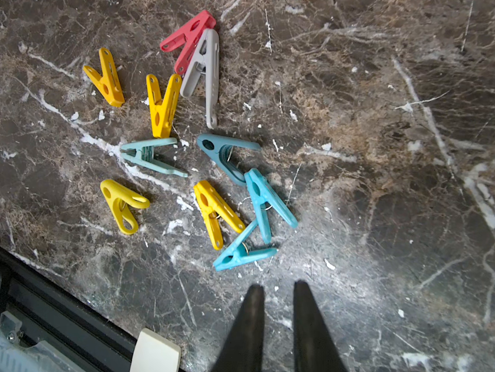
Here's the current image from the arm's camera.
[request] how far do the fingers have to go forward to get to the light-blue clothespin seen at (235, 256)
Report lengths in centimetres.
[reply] 9 centimetres ahead.
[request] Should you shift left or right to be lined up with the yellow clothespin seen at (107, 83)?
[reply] Left!
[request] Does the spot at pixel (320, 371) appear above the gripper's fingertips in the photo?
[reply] No.
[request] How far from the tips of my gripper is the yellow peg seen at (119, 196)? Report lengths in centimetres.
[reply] Approximately 21 centimetres.
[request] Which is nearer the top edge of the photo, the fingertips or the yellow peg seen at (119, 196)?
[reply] The yellow peg seen at (119, 196) is closer to the top edge than the fingertips.
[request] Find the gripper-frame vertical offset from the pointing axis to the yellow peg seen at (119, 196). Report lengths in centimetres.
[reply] The up/down offset of the yellow peg seen at (119, 196) from the tool axis, in the tool frame, is 5 centimetres down.
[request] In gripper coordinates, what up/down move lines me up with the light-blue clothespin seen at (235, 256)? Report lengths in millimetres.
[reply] Move 73 millimetres down.
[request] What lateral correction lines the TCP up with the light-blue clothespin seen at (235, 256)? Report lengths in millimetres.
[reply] Something like 36 millimetres left.
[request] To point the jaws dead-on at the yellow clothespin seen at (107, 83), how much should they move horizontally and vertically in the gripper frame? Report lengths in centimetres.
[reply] The gripper should go 17 centimetres left and 4 centimetres up.
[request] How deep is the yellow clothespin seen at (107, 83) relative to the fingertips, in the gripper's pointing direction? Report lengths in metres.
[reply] Around 0.18 metres forward.
